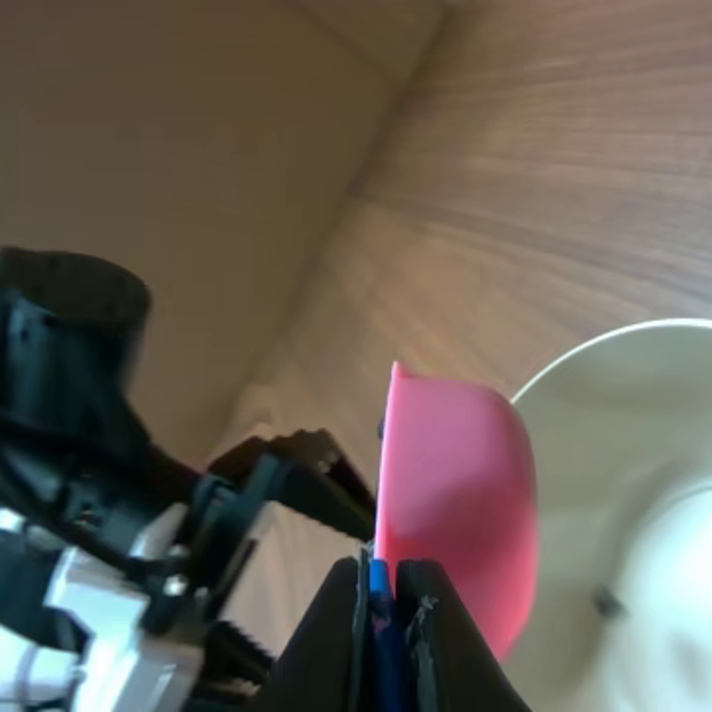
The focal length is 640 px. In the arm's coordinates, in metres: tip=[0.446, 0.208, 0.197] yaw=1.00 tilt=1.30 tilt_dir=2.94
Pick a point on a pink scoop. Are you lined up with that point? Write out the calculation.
Pink scoop: at (457, 521)
Where the gripper would land, going straight down: right of the picture
Error right in the picture ≈ -0.005 m
Error up in the picture ≈ 0.018 m
Picture right, in the arm's axes = (cos(yaw), sin(yaw)) = (cos(1.00), sin(1.00)) = (0.540, 0.841)
Picture up, in the arm's axes = (-sin(yaw), cos(yaw)) = (-0.841, 0.540)
Move = error right × picture right + error up × picture up = -0.005 × (0.540, 0.841) + 0.018 × (-0.841, 0.540) = (-0.018, 0.006) m
Target = tip + move = (0.446, 0.208) + (-0.018, 0.006) = (0.428, 0.214) m
Distance to move = √((-0.018)² + 0.006²) = 0.019 m
Lined up (within 0.02 m)? 0.019 < 0.02, so yes
